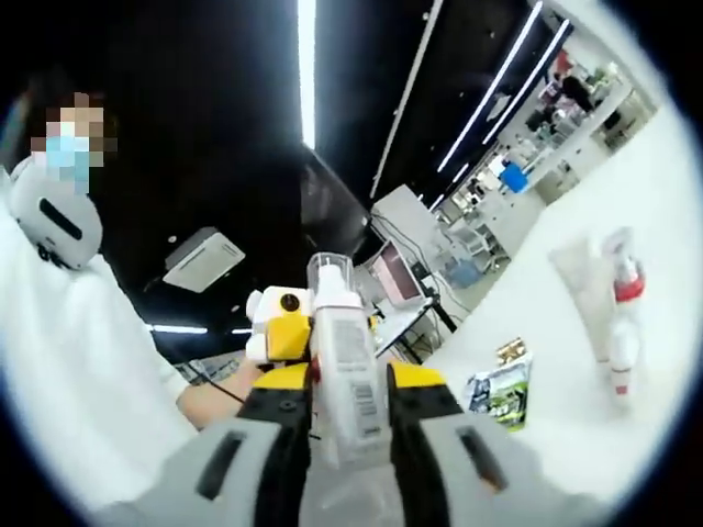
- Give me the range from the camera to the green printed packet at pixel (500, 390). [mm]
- 274mm
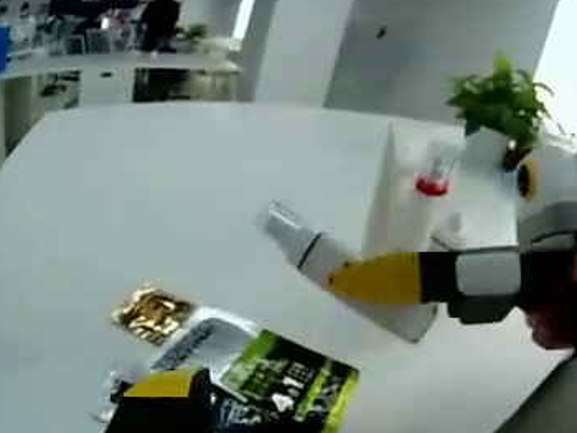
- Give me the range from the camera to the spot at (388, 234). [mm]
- 340mm
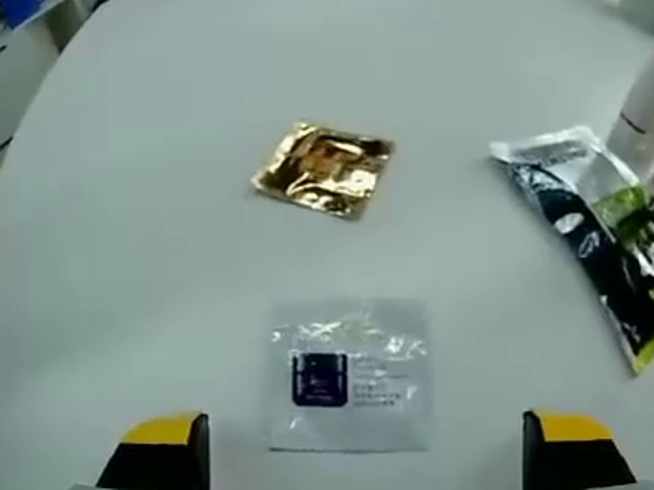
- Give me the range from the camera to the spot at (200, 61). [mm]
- 286mm
